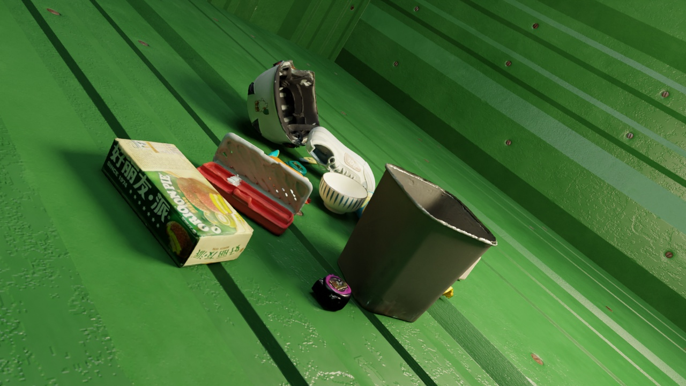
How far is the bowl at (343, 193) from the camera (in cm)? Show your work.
Edge pixels: (319, 192), (367, 192)
Actual size ≈ 11.4 cm
Apparent size = 367 - 319 = 48 px
Focal length ≈ 490 px
Distance = focal length × actual size / apparent size = 490 × 11.4 / 48 = 116.4 cm
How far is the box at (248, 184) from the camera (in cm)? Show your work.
Edge pixels: (214, 156), (299, 212)
Actual size ≈ 19.2 cm
Apparent size = √((299 - 214)² + (212 - 156)²) = 102 px
Distance = focal length × actual size / apparent size = 490 × 19.2 / 102 = 92.2 cm
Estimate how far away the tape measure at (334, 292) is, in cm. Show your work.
Edge pixels: (319, 278), (344, 307)
Actual size ≈ 6.2 cm
Apparent size = √((344 - 319)² + (307 - 278)²) = 38 px
Distance = focal length × actual size / apparent size = 490 × 6.2 / 38 = 79.9 cm
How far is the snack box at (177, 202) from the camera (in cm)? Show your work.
Edge pixels: (114, 139), (229, 261)
Actual size ≈ 25.7 cm
Apparent size = √((229 - 114)² + (261 - 139)²) = 168 px
Distance = focal length × actual size / apparent size = 490 × 25.7 / 168 = 75.0 cm
